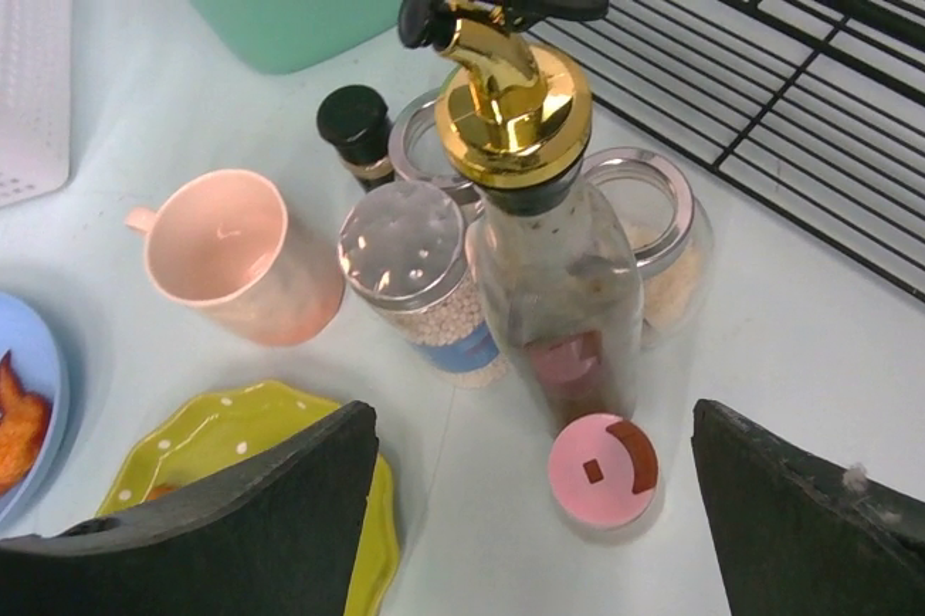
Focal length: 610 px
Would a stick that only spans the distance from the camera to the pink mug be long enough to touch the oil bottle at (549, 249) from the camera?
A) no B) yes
B) yes
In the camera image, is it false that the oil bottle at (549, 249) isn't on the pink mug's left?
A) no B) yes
A) no
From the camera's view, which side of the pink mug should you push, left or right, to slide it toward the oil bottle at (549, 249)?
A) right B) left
B) left
